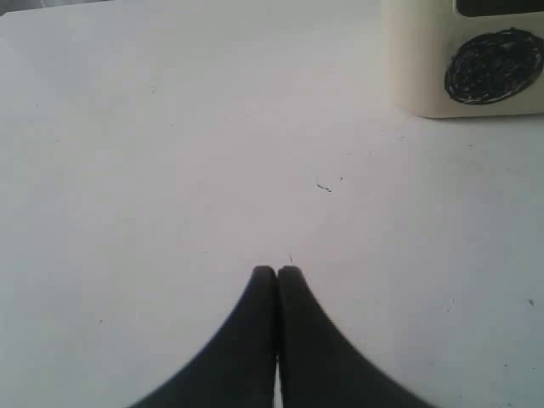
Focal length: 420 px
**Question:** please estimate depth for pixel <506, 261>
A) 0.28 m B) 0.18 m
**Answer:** B

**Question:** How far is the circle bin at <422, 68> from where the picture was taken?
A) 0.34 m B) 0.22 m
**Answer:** B

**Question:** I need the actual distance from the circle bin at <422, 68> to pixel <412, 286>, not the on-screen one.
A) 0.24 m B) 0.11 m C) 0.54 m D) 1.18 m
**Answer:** B

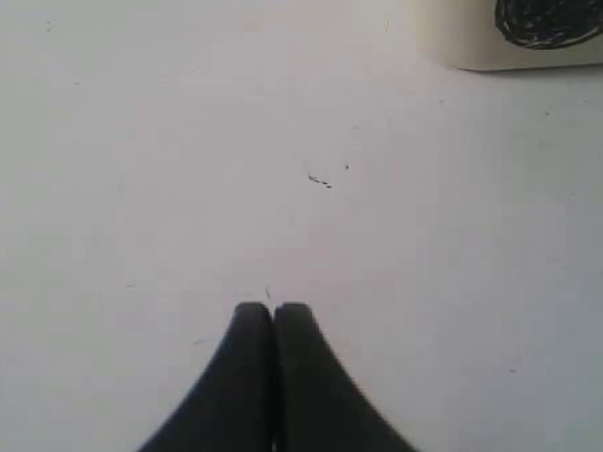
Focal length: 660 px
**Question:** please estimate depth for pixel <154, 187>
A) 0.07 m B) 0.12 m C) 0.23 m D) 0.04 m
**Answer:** C

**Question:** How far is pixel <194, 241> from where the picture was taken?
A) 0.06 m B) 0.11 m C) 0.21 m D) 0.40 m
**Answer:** C

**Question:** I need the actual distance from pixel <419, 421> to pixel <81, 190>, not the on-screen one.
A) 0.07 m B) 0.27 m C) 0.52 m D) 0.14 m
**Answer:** D

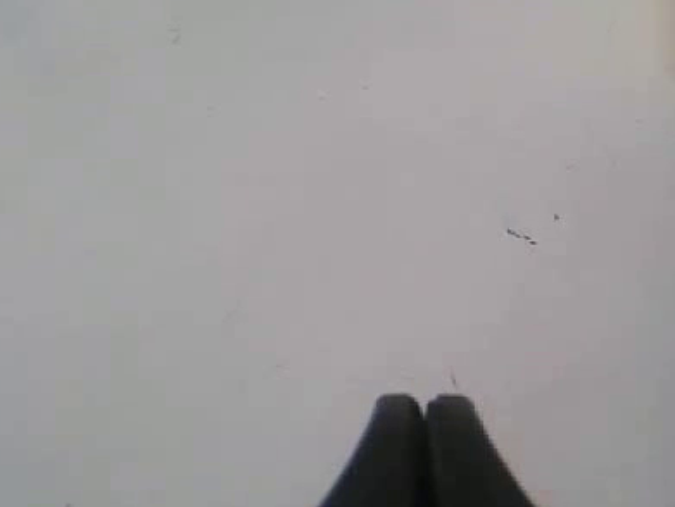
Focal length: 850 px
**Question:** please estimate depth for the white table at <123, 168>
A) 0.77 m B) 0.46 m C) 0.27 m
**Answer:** C

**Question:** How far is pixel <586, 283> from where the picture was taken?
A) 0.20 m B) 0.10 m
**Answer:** A

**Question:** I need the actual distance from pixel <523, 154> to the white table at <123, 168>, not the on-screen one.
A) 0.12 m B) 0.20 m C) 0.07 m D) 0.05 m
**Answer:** A

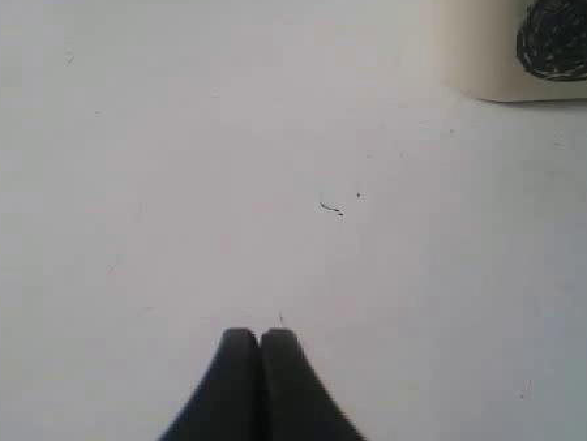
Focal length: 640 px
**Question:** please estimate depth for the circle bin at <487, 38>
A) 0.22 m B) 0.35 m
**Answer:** A

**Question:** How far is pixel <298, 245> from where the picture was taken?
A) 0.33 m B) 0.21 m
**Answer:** B

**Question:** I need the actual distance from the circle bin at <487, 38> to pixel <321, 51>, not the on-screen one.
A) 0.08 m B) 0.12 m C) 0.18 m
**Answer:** A

